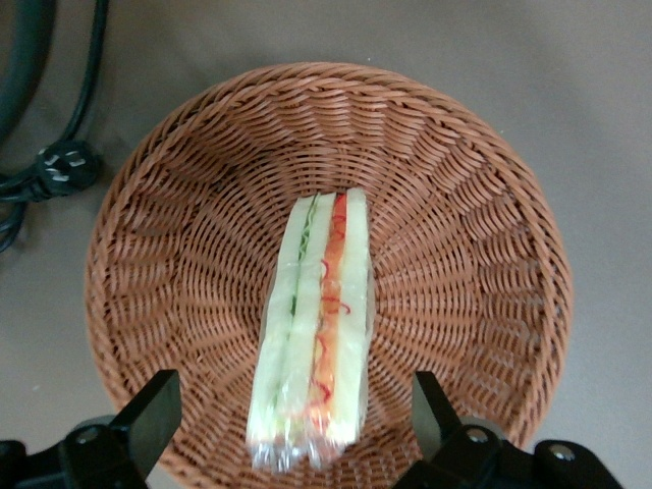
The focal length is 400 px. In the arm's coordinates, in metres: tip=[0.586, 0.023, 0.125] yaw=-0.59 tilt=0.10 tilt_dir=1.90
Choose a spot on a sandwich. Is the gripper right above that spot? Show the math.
Sandwich: pixel (315, 326)
Where the gripper would land: (304, 363)
Offset right in the image ≈ 0.003 m
Offset up in the image ≈ 0.013 m
Image right, in the arm's axes = (cos(yaw), sin(yaw)) = (cos(-0.59), sin(-0.59)) = (0.831, -0.556)
Image up, in the arm's axes = (-sin(yaw), cos(yaw)) = (0.556, 0.831)
Move = offset right × image right + offset up × image up = 0.003 × (0.831, -0.556) + 0.013 × (0.556, 0.831) = (0.010, 0.009) m
New position = tip + move = (0.586, 0.023) + (0.010, 0.009) = (0.596, 0.032) m
Distance to move = √(0.010² + 0.009²) = 0.013 m
Lined up (within 0.02 m)? 0.013 < 0.02, so yes
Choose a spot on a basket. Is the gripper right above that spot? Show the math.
Basket: pixel (204, 154)
Where the gripper would land: (304, 363)
Offset right in the image ≈ -0.074 m
Offset up in the image ≈ 0.105 m
Image right, in the arm's axes = (cos(yaw), sin(yaw)) = (cos(-0.59), sin(-0.59)) = (0.831, -0.556)
Image up, in the arm's axes = (-sin(yaw), cos(yaw)) = (0.556, 0.831)
Move = offset right × image right + offset up × image up = -0.074 × (0.831, -0.556) + 0.105 × (0.556, 0.831) = (-0.003, 0.128) m
New position = tip + move = (0.586, 0.023) + (-0.003, 0.128) = (0.583, 0.151) m
Distance to move = √((-0.003)² + 0.128²) = 0.128 m
Lined up (within 0.02 m)? 0.128 ≥ 0.02, so no
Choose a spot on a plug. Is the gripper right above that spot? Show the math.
Plug: pixel (55, 168)
Where the gripper would land: (304, 363)
Offset right in the image ≈ -0.180 m
Offset up in the image ≈ 0.098 m
Image right, in the arm's axes = (cos(yaw), sin(yaw)) = (cos(-0.59), sin(-0.59)) = (0.831, -0.556)
Image up, in the arm's axes = (-sin(yaw), cos(yaw)) = (0.556, 0.831)
Move = offset right × image right + offset up × image up = -0.180 × (0.831, -0.556) + 0.098 × (0.556, 0.831) = (-0.095, 0.182) m
New position = tip + move = (0.586, 0.023) + (-0.095, 0.182) = (0.491, 0.205) m
Distance to move = √((-0.095)² + 0.182²) = 0.205 m
Lined up (within 0.02 m)? 0.205 ≥ 0.02, so no
